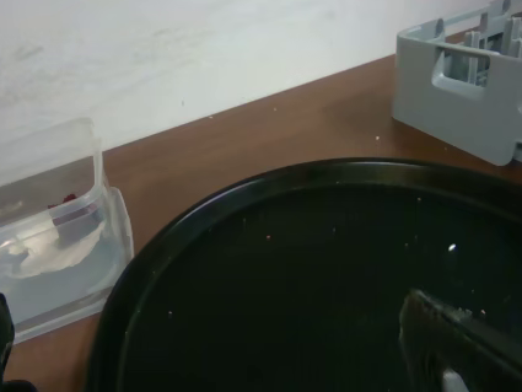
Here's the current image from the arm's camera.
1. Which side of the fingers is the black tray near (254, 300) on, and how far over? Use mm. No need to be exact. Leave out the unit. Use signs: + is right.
36
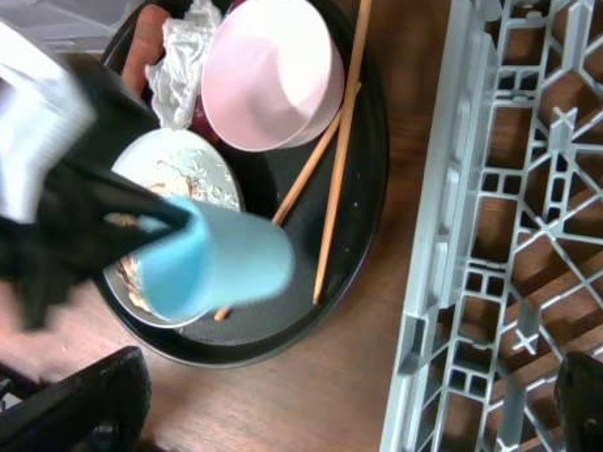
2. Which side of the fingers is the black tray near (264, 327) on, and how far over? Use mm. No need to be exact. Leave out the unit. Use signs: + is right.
-73
